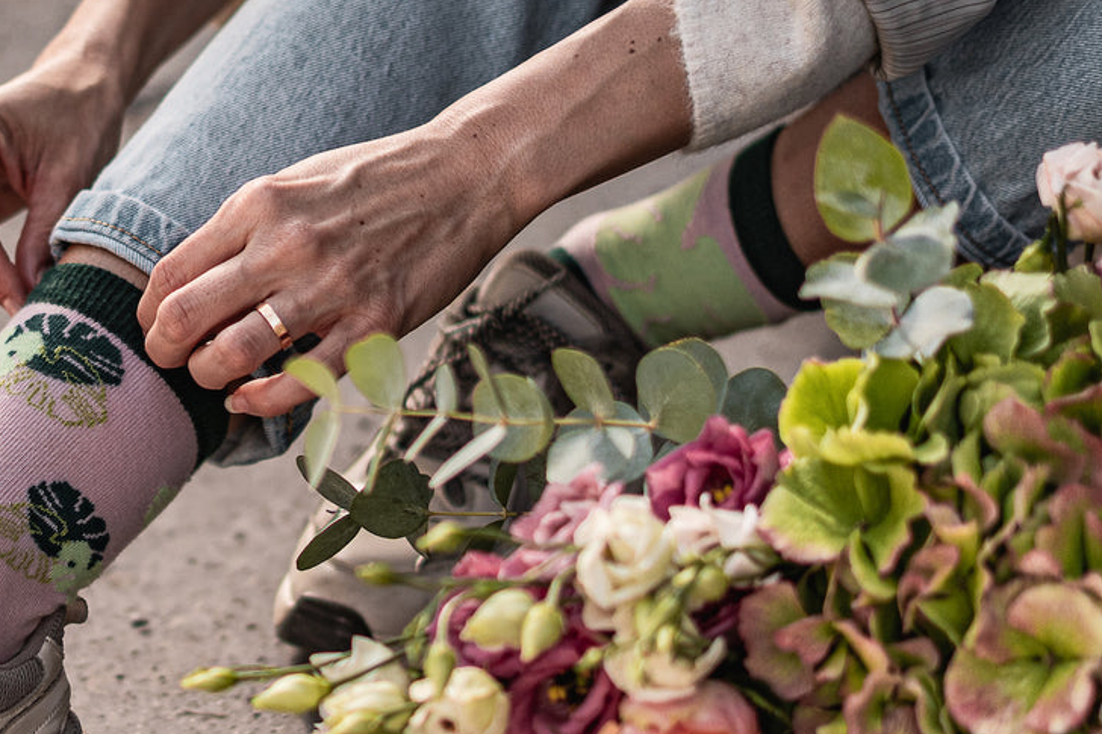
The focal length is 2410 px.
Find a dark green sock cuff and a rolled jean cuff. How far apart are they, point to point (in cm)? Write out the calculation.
Dark green sock cuff: pixel (129, 332), depth ≈ 101.0 cm
Rolled jean cuff: pixel (146, 250), depth ≈ 100.9 cm
Gap in the image plane ≈ 3.5 cm
Depth gap = 101.0 - 100.9 = 0.1 cm
Straight-line distance = √(gap in the image plane² + depth gap²) = √(3.5² + 0.1²) = 3.5 cm
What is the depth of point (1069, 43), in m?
1.033
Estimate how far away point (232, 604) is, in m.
1.312
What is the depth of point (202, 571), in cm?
134.9
